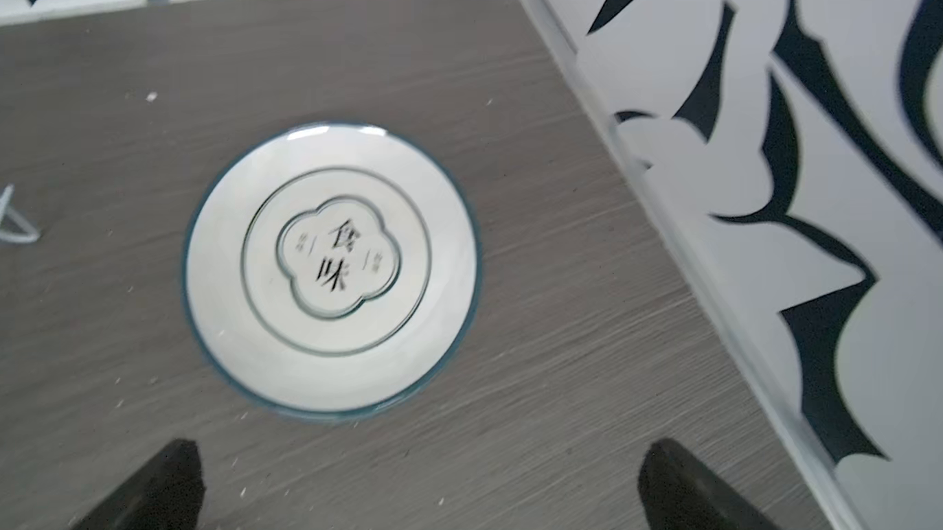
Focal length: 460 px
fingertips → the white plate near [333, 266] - 24.0 cm
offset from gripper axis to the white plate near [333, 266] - 7.0 cm to the left; 9.7 cm down
